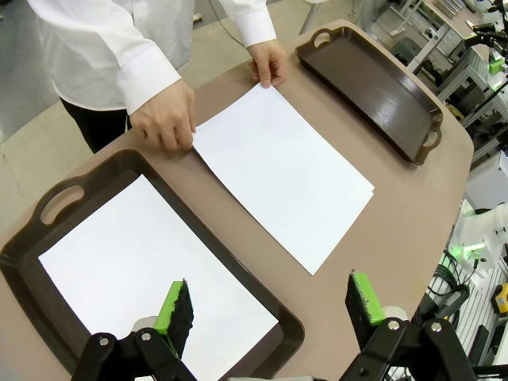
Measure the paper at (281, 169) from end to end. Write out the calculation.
Physical span: about 30.7 cm
Opposite edges: (223, 111), (345, 233)
Apparent span = sqrt((345 - 223)^2 + (233 - 111)^2) = 173 px
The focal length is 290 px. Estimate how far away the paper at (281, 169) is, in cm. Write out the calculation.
Distance from the camera = focal length * physical span / apparent span = 290 * 30.7 / 173 = 51.5 cm
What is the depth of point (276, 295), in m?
0.407
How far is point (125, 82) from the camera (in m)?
0.354
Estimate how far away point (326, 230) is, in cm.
47.0
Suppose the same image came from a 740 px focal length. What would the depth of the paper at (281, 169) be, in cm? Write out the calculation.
Distance from the camera = focal length * physical span / apparent span = 740 * 30.7 / 173 = 131.3 cm
